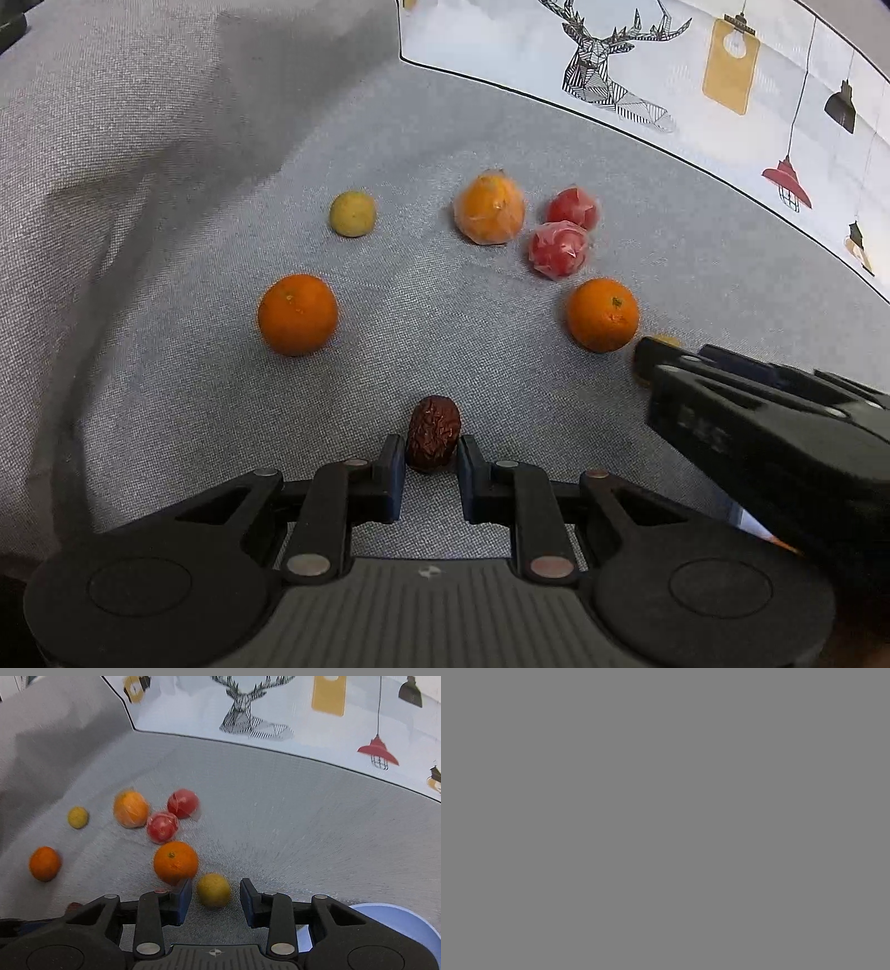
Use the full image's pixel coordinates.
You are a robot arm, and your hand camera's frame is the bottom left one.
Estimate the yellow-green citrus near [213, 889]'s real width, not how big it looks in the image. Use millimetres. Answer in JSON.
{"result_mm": 27}
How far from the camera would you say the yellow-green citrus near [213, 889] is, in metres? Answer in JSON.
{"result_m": 0.171}
